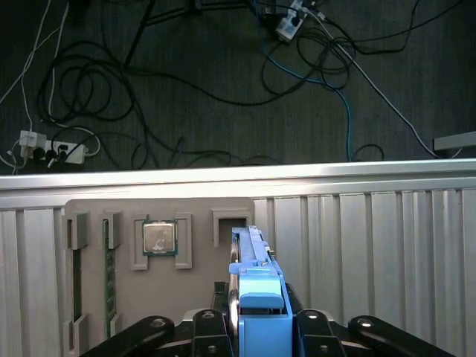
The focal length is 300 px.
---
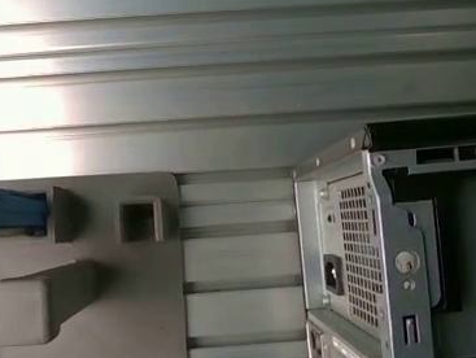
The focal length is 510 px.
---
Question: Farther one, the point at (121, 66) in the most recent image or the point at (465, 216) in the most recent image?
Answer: the point at (121, 66) in the most recent image

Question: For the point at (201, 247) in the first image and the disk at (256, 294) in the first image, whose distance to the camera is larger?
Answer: the point at (201, 247) in the first image

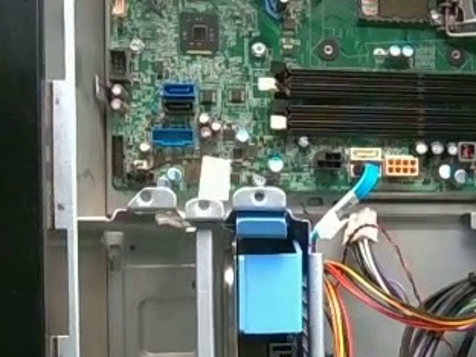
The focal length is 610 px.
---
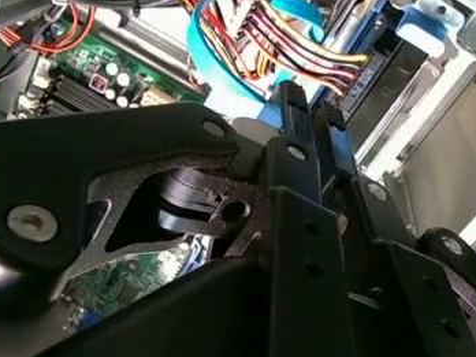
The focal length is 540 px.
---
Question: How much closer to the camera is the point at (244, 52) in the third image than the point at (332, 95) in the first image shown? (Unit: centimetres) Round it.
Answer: 86 centimeters

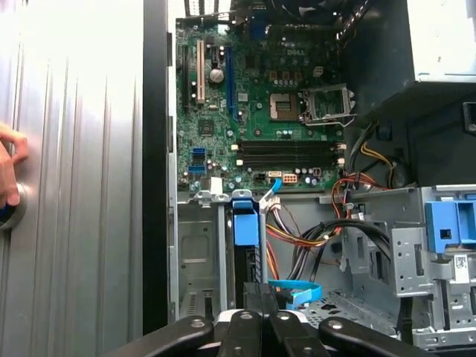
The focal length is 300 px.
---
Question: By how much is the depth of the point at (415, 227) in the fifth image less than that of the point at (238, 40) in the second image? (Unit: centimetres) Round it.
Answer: 11 centimeters

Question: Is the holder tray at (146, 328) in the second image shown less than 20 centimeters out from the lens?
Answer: no

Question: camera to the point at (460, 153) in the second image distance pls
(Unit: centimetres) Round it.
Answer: around 22 centimeters

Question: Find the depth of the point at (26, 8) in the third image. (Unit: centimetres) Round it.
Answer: around 19 centimeters

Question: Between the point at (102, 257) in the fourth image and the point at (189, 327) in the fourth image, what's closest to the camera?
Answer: the point at (189, 327) in the fourth image

